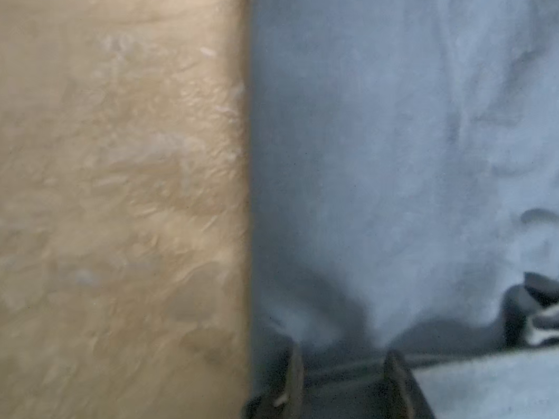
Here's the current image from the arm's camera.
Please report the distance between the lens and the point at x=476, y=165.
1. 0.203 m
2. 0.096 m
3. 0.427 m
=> 2.
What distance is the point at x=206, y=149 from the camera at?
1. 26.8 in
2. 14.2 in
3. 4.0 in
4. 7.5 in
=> 3.
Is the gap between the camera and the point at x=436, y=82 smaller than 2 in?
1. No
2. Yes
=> 1.
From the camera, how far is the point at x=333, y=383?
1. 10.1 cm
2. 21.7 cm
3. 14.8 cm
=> 1.
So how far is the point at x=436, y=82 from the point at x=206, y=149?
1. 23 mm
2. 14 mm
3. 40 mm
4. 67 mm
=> 4.
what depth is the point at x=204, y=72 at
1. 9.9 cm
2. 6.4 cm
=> 1.
